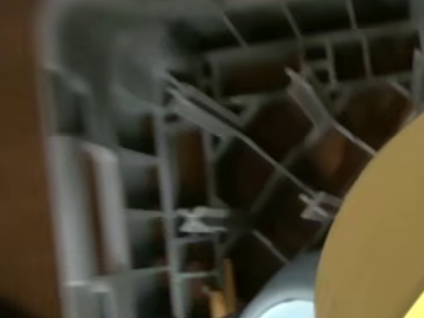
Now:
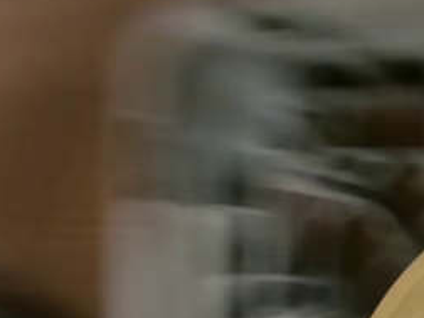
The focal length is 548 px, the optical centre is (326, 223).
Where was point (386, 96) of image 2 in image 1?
[249, 51]
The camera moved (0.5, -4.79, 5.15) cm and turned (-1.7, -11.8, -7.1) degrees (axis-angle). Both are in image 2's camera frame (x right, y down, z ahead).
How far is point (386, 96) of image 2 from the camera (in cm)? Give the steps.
Match in image 1: (249, 51)
Lens distortion: small
Corrected for the turn = (249, 51) rotated by (1.7, 11.8, 7.1) degrees = (385, 32)
Parallax in y = 32 − 96 = -64 px
Pixels from centre = 32 − 223 = -191 px
Depth = (focal length × move down − pixels from centre × move ahead) / parallax = (548 × (-4.79) − (-191) × 5.15) / (-64) = (-2624.92 − (-983.65)) / (-64) = -1641.27 / (-64) = 25.6 cm
